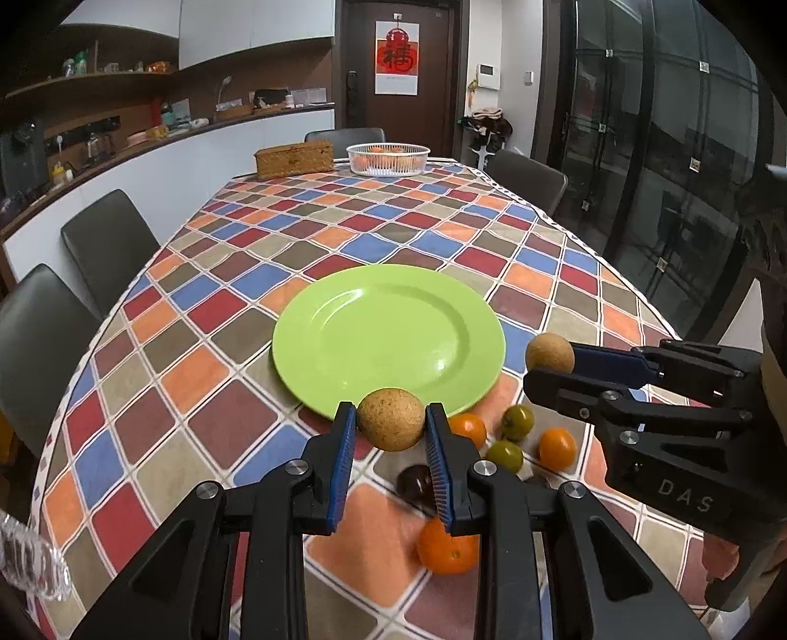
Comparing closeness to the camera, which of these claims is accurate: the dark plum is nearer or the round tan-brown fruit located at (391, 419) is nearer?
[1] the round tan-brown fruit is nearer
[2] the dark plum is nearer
1
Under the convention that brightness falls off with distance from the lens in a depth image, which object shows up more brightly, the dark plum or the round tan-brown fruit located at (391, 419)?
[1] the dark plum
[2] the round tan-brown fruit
2
